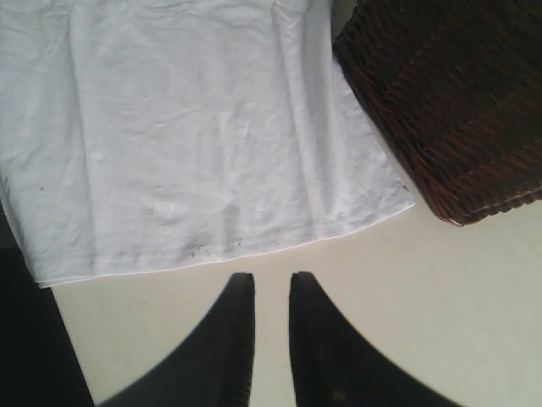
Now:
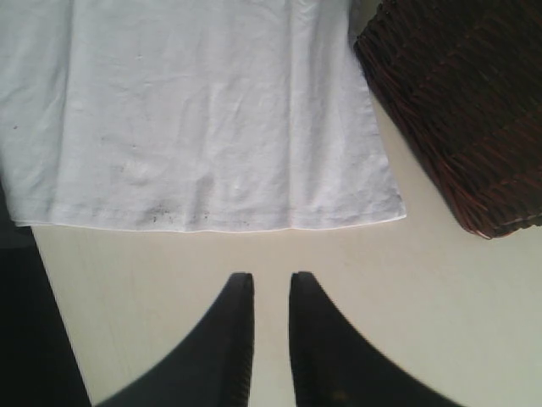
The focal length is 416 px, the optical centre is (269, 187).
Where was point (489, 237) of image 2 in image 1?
[461, 225]
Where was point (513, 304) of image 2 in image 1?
[485, 288]
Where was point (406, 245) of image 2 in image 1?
[384, 234]
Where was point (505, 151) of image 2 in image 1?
[470, 143]
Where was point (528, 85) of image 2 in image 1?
[487, 82]
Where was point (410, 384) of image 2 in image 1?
on the gripper
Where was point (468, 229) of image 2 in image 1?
[442, 217]
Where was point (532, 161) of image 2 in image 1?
[494, 152]
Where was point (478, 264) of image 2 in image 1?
[452, 251]
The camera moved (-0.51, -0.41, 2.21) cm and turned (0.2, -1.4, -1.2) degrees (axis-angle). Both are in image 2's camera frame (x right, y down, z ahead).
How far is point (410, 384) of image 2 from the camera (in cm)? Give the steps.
Match in image 1: it moves with the camera, so can't triangulate
Estimated depth ≈ 6.7 cm
